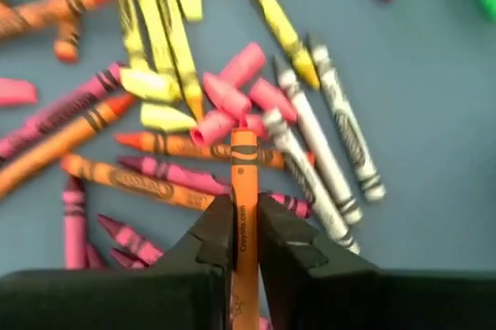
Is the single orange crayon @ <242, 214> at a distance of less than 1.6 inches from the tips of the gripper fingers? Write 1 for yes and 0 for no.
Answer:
1
